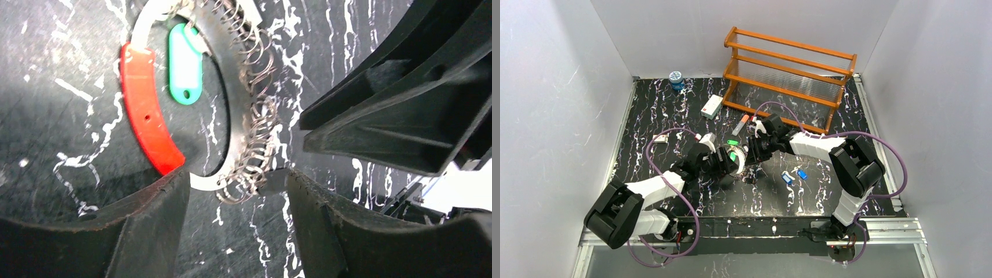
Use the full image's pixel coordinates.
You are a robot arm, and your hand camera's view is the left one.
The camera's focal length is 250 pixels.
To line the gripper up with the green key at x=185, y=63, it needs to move 3 cm to the left.
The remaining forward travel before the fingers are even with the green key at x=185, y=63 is 6 cm.
